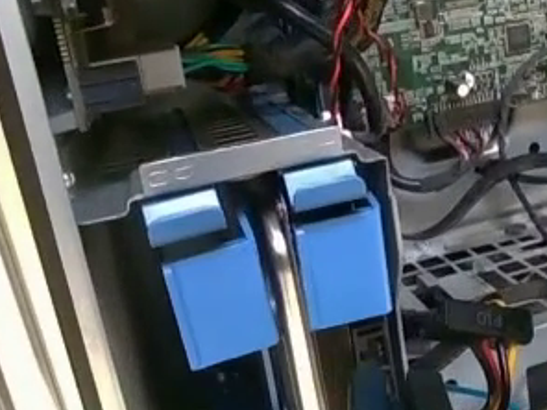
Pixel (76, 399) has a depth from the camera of 13.3 inches.
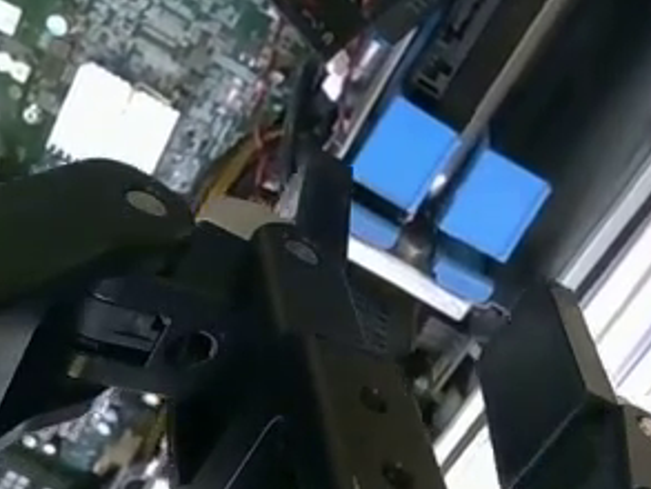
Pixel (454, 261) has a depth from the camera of 9.5 inches.
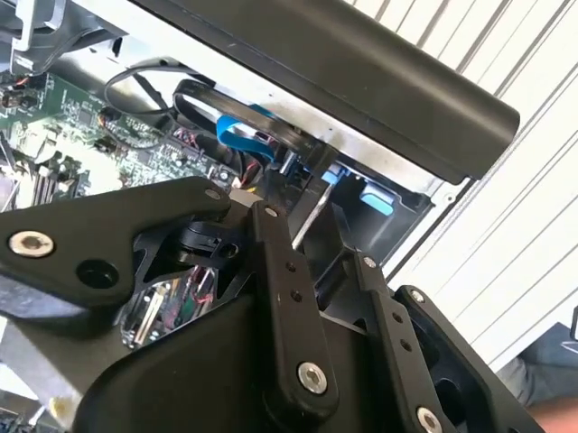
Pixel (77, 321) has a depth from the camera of 2.5 inches.
